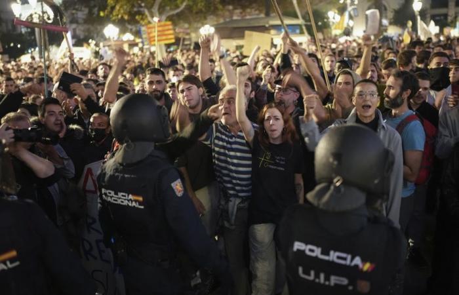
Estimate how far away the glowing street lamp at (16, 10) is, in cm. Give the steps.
Edges: (16, 2), (16, 17)
True size: about 33.8 cm
Size in pixels = 17 - 2 = 15 px
Focal length: about 460 px
Distance = focal length * true size / size in pixels = 460 * 33.8 / 15 = 1036.5 cm
